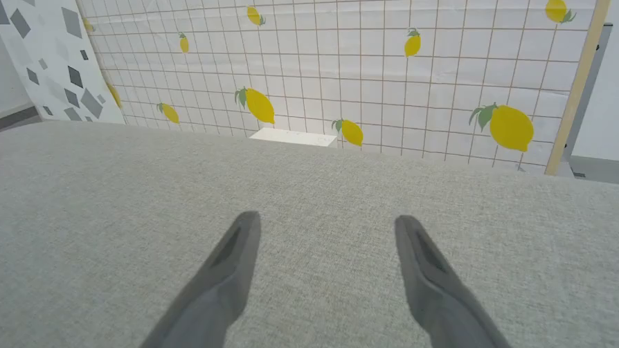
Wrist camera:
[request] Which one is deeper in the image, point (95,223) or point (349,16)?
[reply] point (349,16)
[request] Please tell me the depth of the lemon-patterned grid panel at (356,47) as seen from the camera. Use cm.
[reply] approx. 72.8 centimetres
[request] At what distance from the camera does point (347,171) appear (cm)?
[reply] approx. 25.7 centimetres
